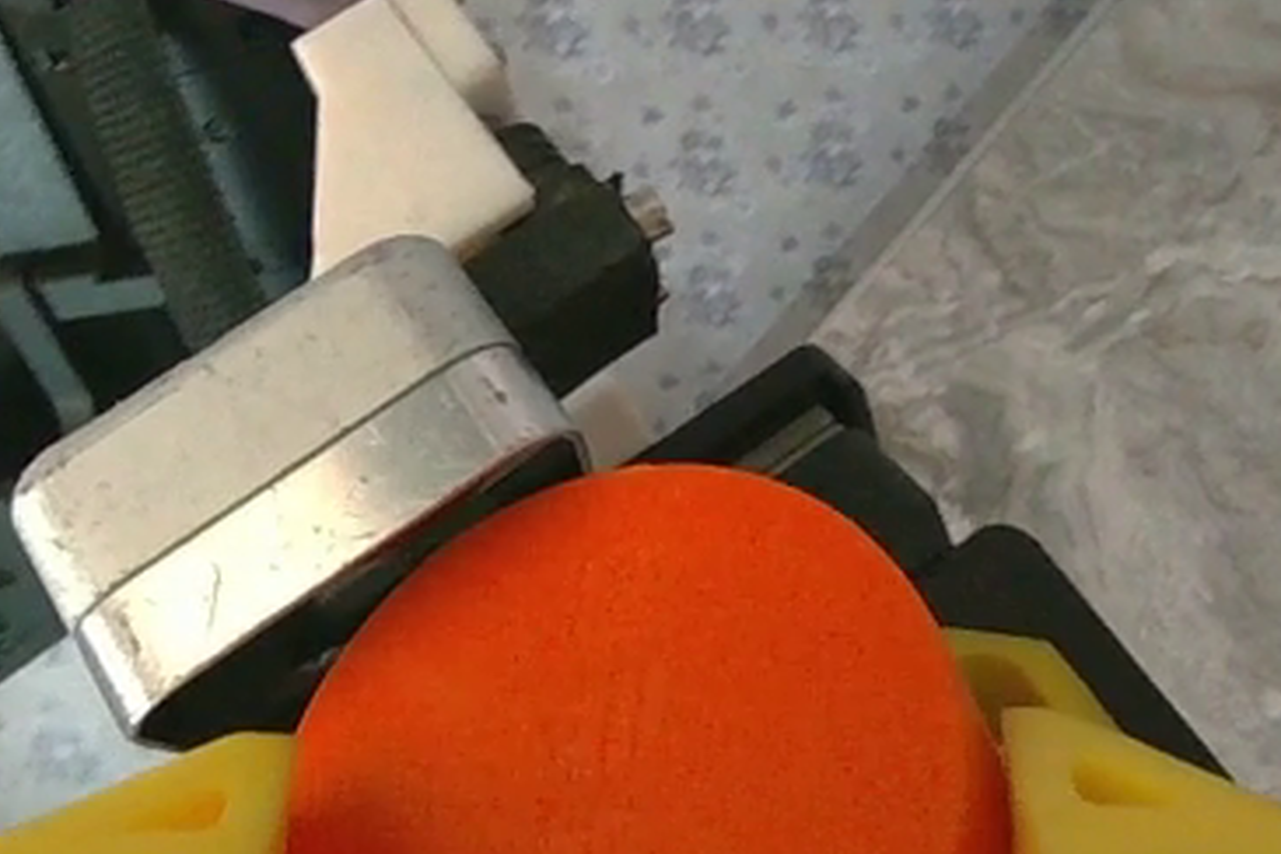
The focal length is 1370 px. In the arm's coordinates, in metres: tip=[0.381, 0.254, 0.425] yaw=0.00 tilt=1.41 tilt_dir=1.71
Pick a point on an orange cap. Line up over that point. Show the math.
Orange cap: pixel (645, 841)
Where the gripper would land: (639, 809)
Error right in the image ≈ 0.009 m
Error up in the image ≈ -0.009 m
Image right, in the arm's axes = (cos(yaw), sin(yaw)) = (cos(0.00), sin(0.00)) = (1.000, 0.000)
Image up, in the arm's axes = (-sin(yaw), cos(yaw)) = (0.000, 1.000)
Move = error right × image right + error up × image up = 0.009 × (1.000, 0.000) + (-0.009) × (0.000, 1.000) = (0.009, -0.009) m
New position = tip + move = (0.381, 0.254) + (0.009, -0.009) = (0.390, 0.245) m
Length of the move = √(0.009² + (-0.009)²) = 0.013 m
Already lined up (within 0.02 m)? 0.013 < 0.02, so yes
